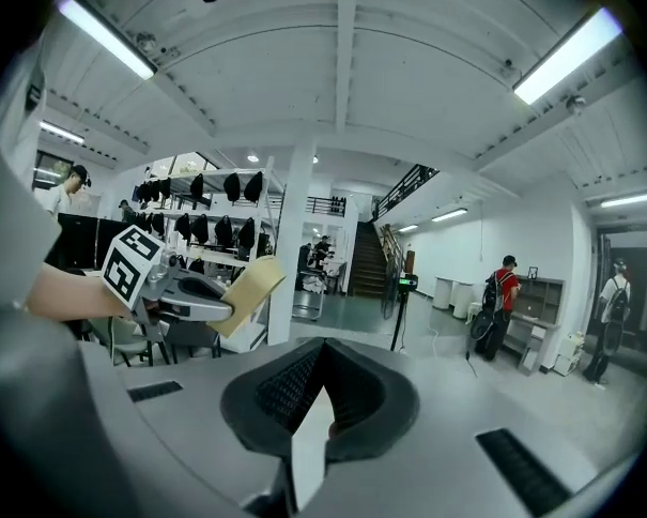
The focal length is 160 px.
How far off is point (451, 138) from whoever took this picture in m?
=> 1.48
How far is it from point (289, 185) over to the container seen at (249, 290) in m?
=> 1.94
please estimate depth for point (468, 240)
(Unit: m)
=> 3.05
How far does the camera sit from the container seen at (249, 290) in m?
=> 0.21
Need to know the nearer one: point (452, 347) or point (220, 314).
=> point (220, 314)
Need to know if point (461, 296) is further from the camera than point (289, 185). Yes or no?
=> yes
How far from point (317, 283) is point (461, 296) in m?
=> 3.12
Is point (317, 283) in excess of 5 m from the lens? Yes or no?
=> no
